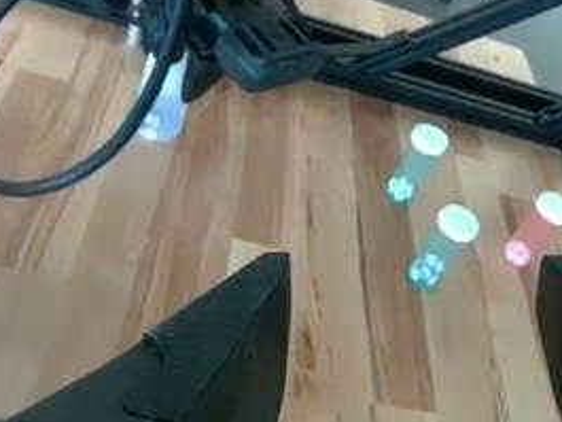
i need the depth for pixel column 541, row 408
Reply in plain English. That's 43.1 centimetres.
Pixel column 461, row 124: how much farther than pixel column 291, row 416? Reply in plain English. About 24.9 centimetres.
In three-dimensional space, how far apart are pixel column 541, row 408 and pixel column 213, row 340? Reply in plain English. About 41.1 centimetres.
